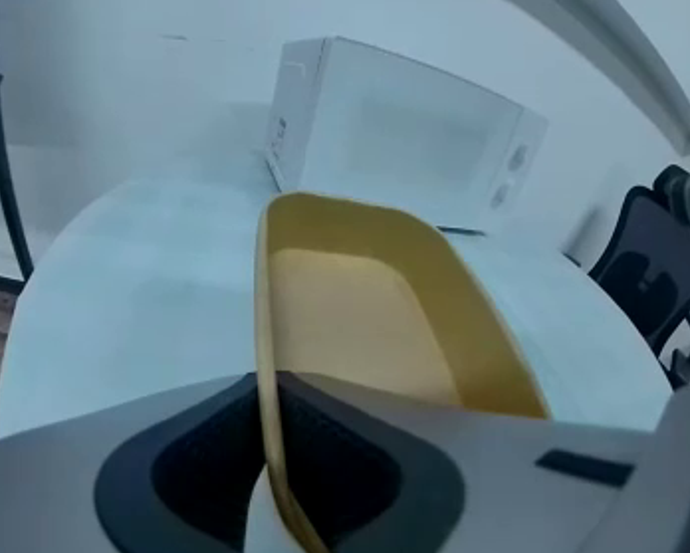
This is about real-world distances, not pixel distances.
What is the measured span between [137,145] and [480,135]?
79.1 centimetres

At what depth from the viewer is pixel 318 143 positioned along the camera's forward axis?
1.212ft

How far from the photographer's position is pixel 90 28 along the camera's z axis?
0.384 m

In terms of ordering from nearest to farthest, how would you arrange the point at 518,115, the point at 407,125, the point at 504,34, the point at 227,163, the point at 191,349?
the point at 191,349 → the point at 407,125 → the point at 518,115 → the point at 227,163 → the point at 504,34

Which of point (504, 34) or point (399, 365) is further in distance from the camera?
point (504, 34)

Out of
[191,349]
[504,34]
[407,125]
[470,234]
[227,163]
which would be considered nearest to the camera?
[191,349]

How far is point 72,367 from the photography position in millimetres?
163

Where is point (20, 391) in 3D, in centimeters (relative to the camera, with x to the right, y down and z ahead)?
(-21.6, 9.5, 13.0)

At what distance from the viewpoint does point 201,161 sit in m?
0.506

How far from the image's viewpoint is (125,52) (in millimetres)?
457

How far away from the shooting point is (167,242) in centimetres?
30.4

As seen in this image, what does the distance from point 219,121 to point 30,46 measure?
56.8cm

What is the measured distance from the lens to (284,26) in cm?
54.5

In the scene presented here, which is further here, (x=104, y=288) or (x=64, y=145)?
(x=64, y=145)

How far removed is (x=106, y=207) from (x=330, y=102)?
0.331m

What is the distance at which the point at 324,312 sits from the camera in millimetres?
170

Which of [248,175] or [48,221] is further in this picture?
[48,221]

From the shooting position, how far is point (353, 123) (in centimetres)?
36.7

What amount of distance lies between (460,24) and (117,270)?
3.133ft

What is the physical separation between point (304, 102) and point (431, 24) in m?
0.567

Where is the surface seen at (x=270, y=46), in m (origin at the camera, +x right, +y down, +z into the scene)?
(-0.148, -0.542, 0.565)

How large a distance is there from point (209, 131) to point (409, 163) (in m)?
0.530

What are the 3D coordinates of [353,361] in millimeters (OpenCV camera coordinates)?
(6, 46, 165)
